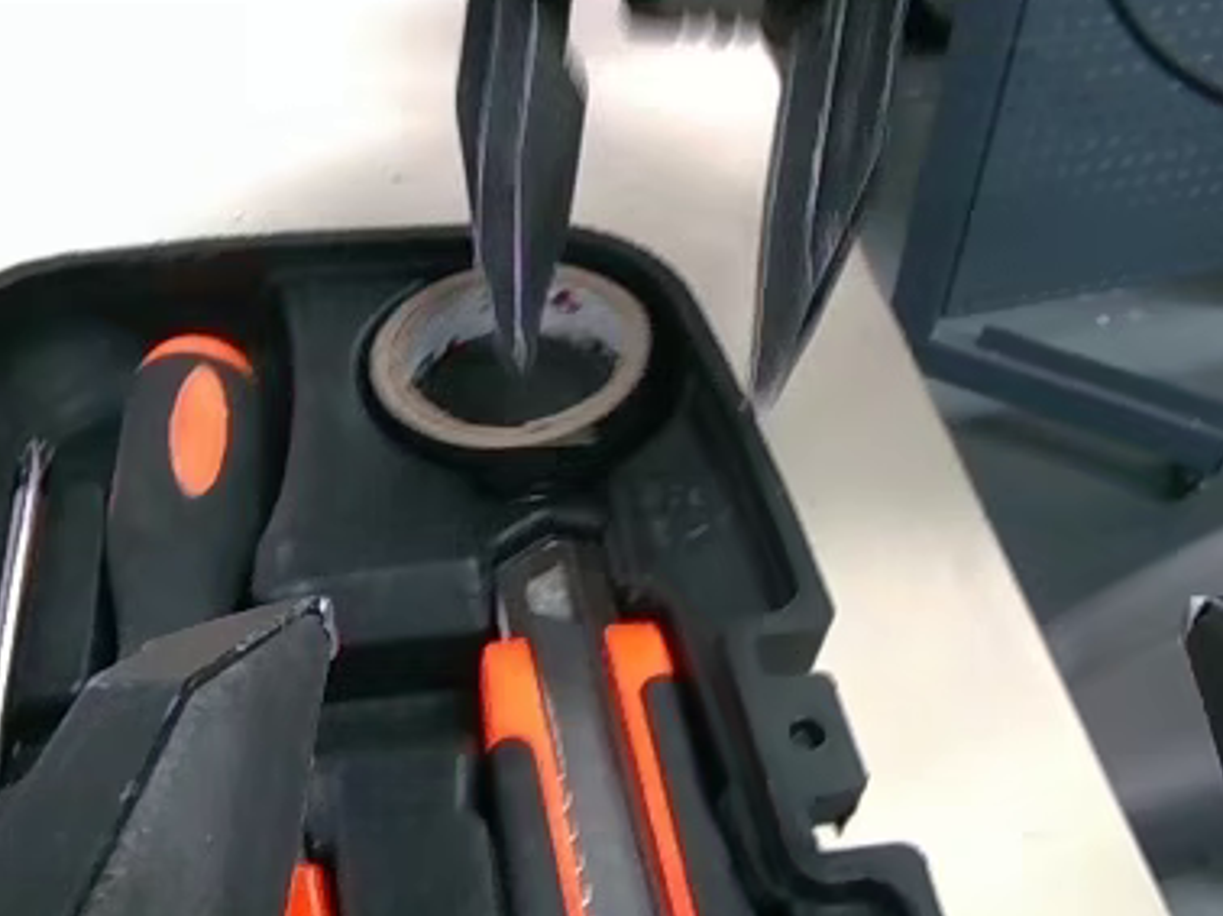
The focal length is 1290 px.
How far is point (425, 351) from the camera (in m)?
0.227
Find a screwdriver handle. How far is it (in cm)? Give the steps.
Position in the image: (189, 506)
Edge pixels: (115, 486), (265, 509)
Apparent span = √((265 − 115)² + (509 − 486)²) = 152 px
Actual span ≈ 2.3 cm
Distance from the camera = focal length × actual span ÷ apparent span = 1290 × 2.3 ÷ 152 = 19.5 cm
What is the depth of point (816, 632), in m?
0.188
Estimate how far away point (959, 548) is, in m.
0.234
